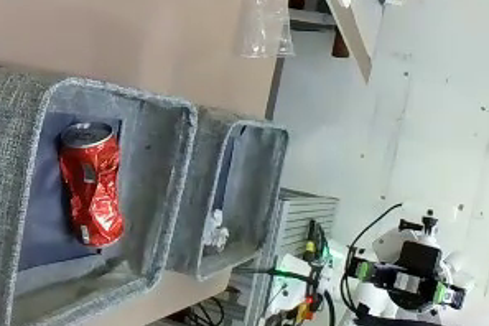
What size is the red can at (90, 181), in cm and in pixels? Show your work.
True size ≈ 12.8 cm
Edge pixels: (87, 123), (95, 246)
Size in the image = sqrt((95 - 87)^2 + (246 - 123)^2) = 123 px
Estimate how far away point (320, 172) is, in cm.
368.7
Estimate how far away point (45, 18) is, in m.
0.504
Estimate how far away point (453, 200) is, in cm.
342.1
